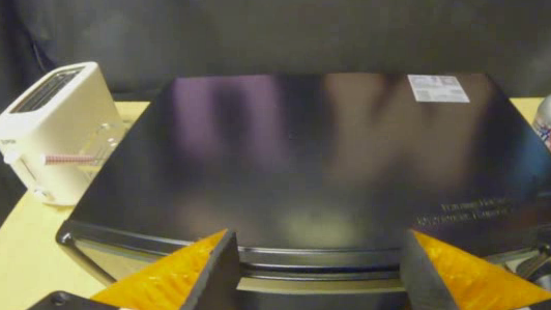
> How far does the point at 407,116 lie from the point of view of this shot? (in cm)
23.8 cm or so.
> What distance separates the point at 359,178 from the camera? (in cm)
Approximately 19.6 cm.
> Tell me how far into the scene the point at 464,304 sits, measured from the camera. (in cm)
The point at 464,304 sits about 8.3 cm away.
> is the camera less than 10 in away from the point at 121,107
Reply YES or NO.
NO.
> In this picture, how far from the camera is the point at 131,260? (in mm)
I'd say 176 mm.
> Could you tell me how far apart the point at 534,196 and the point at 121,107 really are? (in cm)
The distance is about 74.1 cm.
